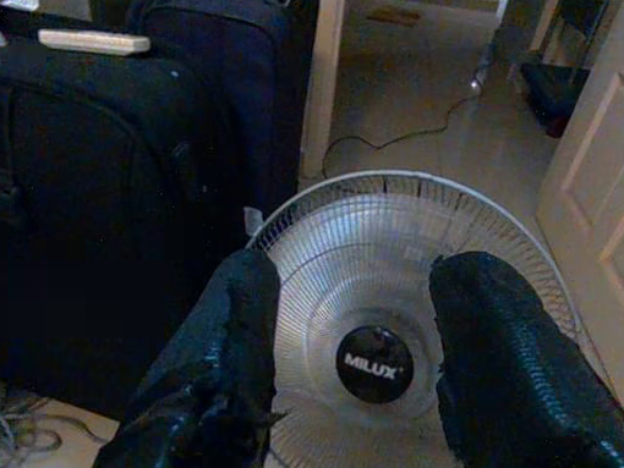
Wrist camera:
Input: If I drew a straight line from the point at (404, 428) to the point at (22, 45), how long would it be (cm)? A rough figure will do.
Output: Approx. 64 centimeters
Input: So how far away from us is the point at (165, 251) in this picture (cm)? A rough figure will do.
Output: Approx. 58 centimeters
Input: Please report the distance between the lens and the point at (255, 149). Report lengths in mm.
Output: Approx. 753 millimeters
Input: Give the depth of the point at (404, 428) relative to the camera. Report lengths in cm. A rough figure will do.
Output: Approx. 61 centimeters
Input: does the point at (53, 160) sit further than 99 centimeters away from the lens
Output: No
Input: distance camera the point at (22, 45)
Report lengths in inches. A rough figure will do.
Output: Approx. 23 inches
